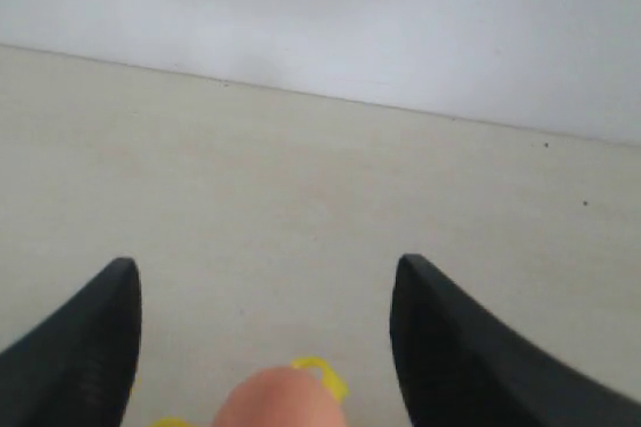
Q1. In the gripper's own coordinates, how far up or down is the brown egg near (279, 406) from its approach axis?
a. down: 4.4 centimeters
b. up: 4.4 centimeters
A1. a

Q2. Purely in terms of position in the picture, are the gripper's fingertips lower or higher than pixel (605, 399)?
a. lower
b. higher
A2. b

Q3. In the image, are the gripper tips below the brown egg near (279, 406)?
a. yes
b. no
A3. b

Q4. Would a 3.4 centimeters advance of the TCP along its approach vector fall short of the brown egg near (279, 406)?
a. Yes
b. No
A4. b

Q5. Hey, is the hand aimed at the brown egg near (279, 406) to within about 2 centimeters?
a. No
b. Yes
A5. a

